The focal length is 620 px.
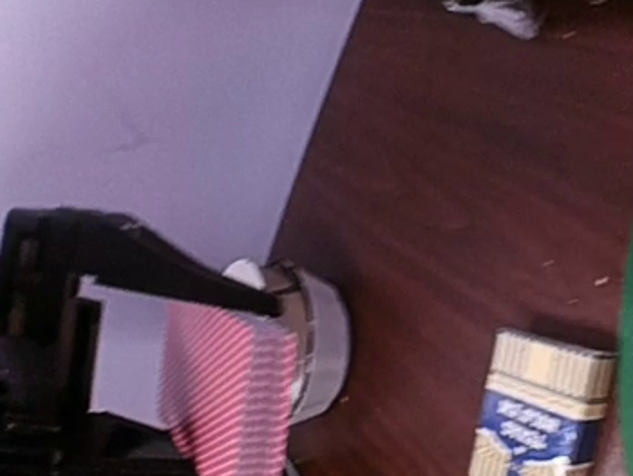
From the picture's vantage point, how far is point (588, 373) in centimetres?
27.0

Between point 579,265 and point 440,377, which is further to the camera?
point 440,377

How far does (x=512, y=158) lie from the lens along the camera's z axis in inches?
14.29

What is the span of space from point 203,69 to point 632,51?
0.416m

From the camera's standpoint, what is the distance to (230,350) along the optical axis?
202 millimetres

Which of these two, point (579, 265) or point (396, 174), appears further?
point (396, 174)

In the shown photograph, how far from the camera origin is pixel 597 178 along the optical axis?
0.305 metres

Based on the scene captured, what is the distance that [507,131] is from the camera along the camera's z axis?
370 mm

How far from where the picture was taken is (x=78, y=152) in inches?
22.83

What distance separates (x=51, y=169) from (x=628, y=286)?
1.719ft

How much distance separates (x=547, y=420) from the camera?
0.286m

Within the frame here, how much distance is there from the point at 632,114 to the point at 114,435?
0.970 ft

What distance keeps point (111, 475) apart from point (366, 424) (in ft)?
0.908

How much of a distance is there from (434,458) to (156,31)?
0.452 metres

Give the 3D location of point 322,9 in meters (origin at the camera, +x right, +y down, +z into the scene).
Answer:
(0.003, -0.234, 0.605)

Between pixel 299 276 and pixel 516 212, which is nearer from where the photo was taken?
pixel 516 212

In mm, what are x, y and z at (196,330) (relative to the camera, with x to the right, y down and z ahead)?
(-47, 35, 232)

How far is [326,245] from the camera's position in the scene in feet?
1.771

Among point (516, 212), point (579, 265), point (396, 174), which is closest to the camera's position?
point (579, 265)

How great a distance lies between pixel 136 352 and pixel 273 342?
54.0cm

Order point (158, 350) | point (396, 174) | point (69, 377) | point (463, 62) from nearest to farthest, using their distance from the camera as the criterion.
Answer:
point (69, 377) < point (463, 62) < point (396, 174) < point (158, 350)

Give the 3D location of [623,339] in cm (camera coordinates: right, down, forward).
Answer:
(15.0, 5.1, 27.4)

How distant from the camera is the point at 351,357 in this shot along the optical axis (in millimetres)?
481
